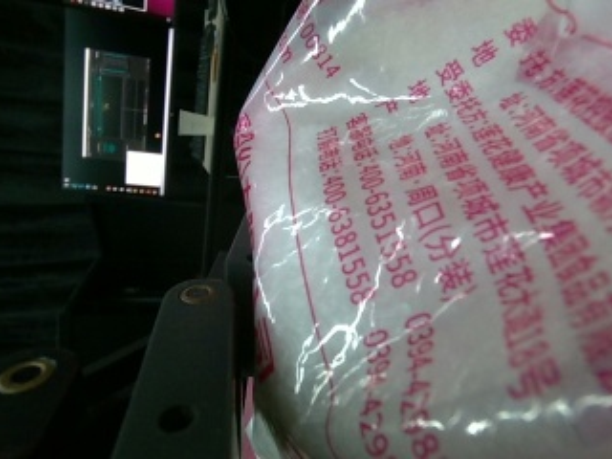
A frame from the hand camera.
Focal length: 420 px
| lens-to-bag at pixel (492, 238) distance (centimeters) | 7.0 |
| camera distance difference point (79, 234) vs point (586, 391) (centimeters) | 283.8 |
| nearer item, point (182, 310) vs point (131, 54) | point (182, 310) |
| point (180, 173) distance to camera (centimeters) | 228.4 |
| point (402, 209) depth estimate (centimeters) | 7.9 |
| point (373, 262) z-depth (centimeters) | 7.6 |
